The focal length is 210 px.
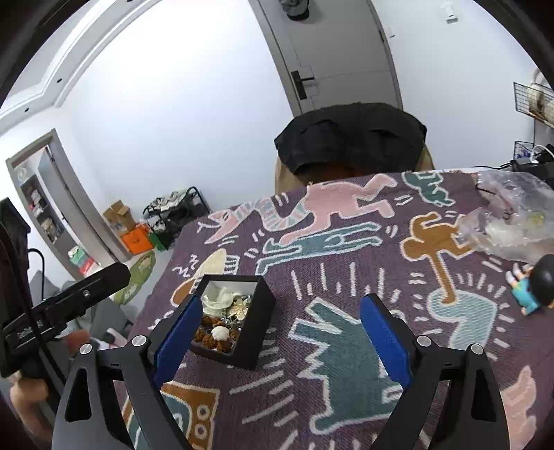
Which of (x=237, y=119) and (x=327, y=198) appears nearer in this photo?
(x=327, y=198)

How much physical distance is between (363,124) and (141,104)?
1.871 metres

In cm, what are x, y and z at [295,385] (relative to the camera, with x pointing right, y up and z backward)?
(1.8, -17.0, -20.3)

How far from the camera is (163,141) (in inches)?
61.24

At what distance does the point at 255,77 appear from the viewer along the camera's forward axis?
48.59 inches

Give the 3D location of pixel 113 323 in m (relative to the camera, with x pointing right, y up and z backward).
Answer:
(-1.217, -0.616, -1.104)

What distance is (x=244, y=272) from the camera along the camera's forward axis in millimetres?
381

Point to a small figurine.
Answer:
(533, 287)

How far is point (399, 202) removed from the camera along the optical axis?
387mm

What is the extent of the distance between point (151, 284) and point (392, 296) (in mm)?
2033

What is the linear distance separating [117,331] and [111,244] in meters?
1.567

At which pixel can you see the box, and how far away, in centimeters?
(253, 322), 24.4 centimeters

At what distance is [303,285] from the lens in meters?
0.316

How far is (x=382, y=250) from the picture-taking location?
1.034ft

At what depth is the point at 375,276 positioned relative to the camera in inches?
11.23

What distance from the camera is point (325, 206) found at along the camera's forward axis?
0.447 meters

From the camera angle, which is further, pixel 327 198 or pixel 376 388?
pixel 327 198

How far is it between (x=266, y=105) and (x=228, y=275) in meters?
1.507

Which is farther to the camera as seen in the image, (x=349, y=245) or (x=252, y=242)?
(x=252, y=242)
